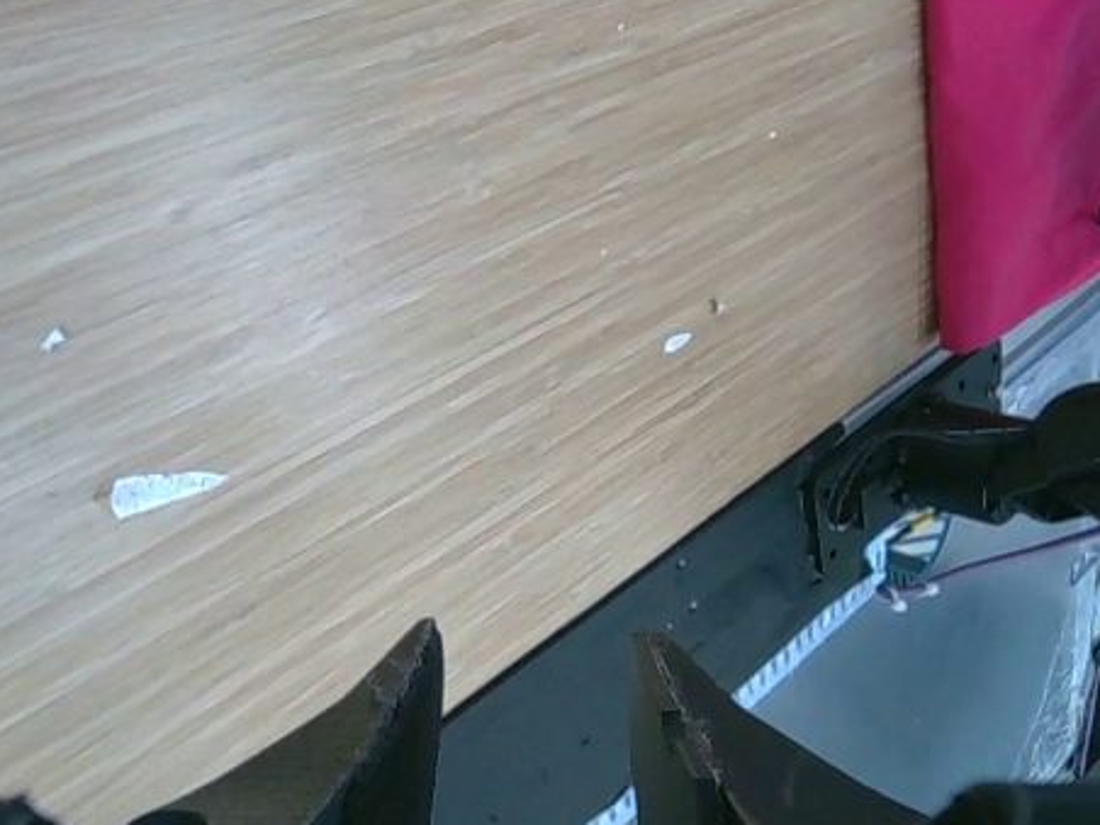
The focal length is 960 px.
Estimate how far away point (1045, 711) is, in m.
0.858
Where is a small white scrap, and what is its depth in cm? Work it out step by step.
Position in the image: (152, 490)
Edge pixels: (111, 501), (209, 472)
Size in the image = √((209 - 111)² + (501 - 472)²) = 102 px
True size ≈ 3.0 cm
Depth = focal length · true size / size in the image = 960 · 3.0 / 102 = 28.2 cm
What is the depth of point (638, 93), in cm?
37.3
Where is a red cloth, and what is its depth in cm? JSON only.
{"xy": [1037, 13], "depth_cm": 47.9}
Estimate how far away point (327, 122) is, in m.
0.295
